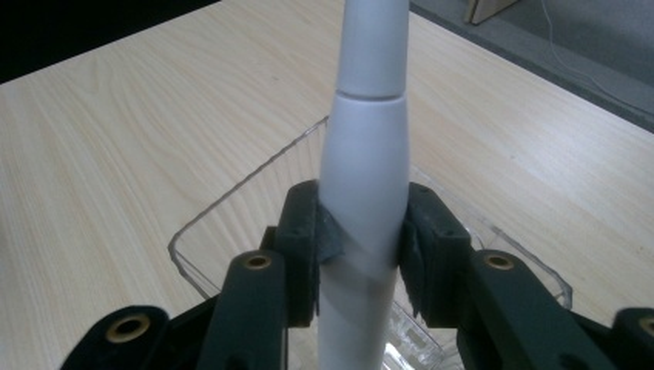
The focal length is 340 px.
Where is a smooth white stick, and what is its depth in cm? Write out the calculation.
Pixel: (364, 167)
Edge pixels: (320, 184), (407, 185)
Size in pixels = √((407 − 320)² + (185 − 184)²) = 87 px
Physical size ≈ 2.3 cm
Distance = focal length × physical size ÷ size in pixels = 340 × 2.3 ÷ 87 = 9.0 cm
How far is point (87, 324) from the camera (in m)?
0.210
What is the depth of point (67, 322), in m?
0.211
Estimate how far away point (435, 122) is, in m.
0.309
